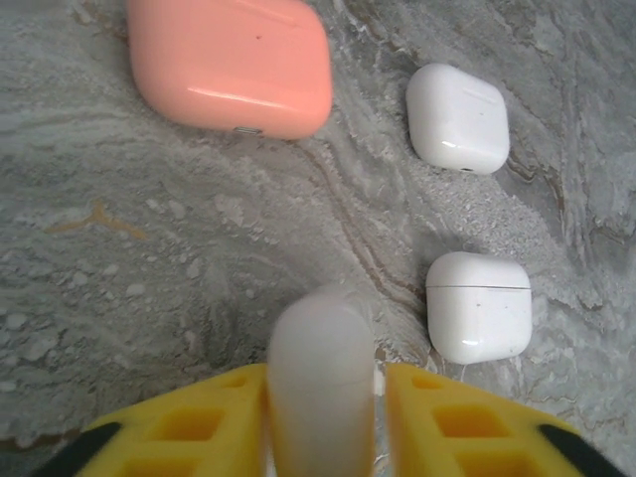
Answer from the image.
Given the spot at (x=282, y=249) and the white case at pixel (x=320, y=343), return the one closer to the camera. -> The white case at pixel (x=320, y=343)
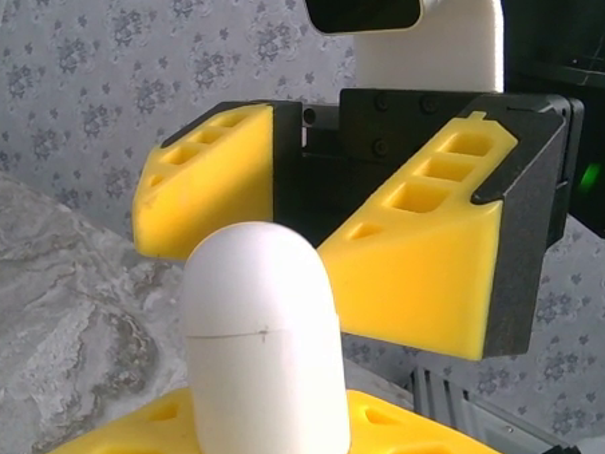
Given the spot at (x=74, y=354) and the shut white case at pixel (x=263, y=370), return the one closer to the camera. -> The shut white case at pixel (x=263, y=370)
